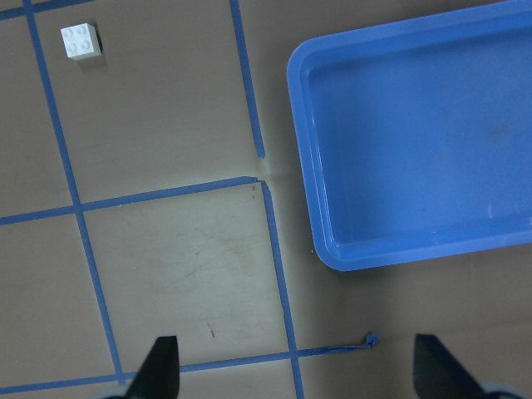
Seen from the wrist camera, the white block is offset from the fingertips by 23 cm left.
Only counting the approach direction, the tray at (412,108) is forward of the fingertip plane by 31 cm.
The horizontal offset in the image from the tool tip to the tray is 15 cm right.
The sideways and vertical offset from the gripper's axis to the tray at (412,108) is 15 cm right and 13 cm up.
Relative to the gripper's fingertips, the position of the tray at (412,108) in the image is higher.
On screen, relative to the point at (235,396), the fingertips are higher.
